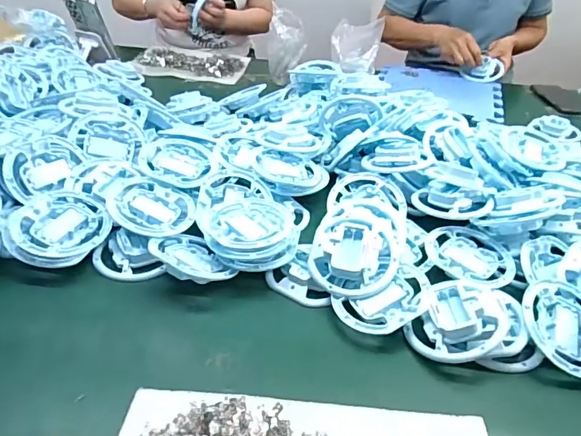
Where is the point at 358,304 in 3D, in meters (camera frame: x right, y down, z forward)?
(0.076, 0.095, 0.519)

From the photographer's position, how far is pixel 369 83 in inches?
35.76

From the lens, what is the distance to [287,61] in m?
1.093

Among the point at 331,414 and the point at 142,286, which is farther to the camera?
the point at 142,286

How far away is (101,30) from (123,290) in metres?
0.761

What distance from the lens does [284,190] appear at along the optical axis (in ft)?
2.232

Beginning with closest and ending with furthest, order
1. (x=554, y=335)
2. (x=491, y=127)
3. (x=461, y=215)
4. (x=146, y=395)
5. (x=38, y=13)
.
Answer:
(x=146, y=395) → (x=554, y=335) → (x=461, y=215) → (x=491, y=127) → (x=38, y=13)

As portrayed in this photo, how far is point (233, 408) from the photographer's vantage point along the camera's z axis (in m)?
0.400

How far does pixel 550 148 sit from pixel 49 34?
1.042 meters

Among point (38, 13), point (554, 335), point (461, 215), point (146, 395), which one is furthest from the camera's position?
point (38, 13)

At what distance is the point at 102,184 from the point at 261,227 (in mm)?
220

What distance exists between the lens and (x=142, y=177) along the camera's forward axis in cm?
63.5

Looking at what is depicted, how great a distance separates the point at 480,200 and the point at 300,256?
0.268 meters

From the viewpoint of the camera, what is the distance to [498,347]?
46.6cm

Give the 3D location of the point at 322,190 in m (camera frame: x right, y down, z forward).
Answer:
(0.047, -0.041, 0.696)

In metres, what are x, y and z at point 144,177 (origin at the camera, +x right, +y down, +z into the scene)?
(-0.197, -0.055, 0.638)

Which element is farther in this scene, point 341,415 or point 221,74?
point 221,74

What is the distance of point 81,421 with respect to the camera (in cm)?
40.6

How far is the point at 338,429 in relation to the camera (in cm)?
40.2

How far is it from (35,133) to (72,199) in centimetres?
13.0

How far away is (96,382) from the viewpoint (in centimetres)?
43.9

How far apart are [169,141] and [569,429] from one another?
2.007 ft
